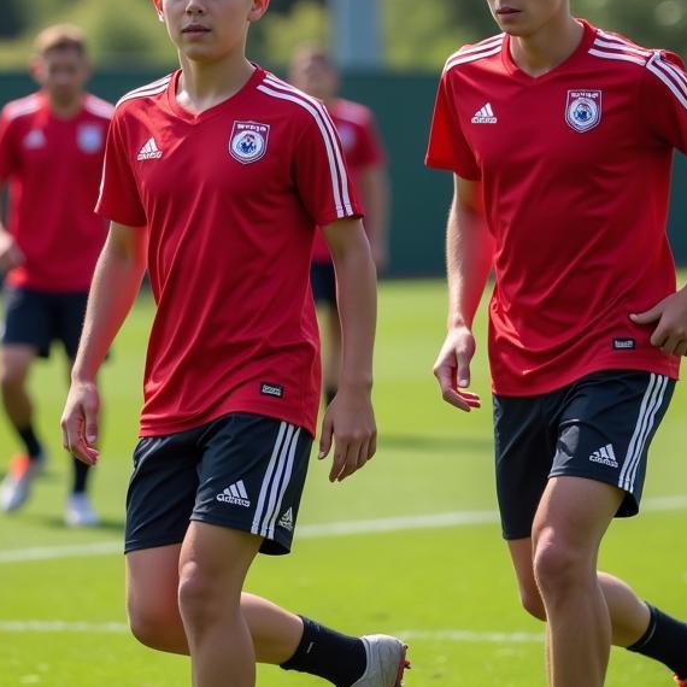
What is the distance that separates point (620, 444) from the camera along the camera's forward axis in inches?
194

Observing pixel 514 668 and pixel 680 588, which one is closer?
pixel 514 668

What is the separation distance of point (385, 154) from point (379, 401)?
17.2 m

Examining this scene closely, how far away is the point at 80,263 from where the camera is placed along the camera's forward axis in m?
10.3

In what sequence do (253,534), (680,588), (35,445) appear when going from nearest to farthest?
(253,534) < (680,588) < (35,445)

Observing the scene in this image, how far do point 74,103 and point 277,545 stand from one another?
5.98 metres

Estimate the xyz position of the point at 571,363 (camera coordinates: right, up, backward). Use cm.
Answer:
(58, -5, -506)

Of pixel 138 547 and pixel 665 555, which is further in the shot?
pixel 665 555

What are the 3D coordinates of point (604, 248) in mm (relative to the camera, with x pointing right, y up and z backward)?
(663, 241, -5076)

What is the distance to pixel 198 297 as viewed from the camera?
4.86m

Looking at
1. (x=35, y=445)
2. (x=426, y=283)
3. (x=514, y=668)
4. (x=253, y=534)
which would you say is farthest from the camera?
(x=426, y=283)

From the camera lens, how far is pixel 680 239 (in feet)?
115

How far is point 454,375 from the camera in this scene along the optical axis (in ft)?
17.2

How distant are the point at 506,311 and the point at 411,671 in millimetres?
1897

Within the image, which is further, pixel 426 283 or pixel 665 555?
pixel 426 283

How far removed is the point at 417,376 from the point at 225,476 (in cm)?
1269

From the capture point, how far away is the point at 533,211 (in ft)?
16.7

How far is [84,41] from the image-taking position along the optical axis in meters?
10.4

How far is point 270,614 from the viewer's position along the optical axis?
5026 mm

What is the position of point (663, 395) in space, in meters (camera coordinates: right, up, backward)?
(0.81, -0.13, -5.09)

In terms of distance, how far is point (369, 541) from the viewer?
30.7 ft

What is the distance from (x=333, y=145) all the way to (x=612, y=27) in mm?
56855

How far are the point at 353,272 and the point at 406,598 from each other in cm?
333
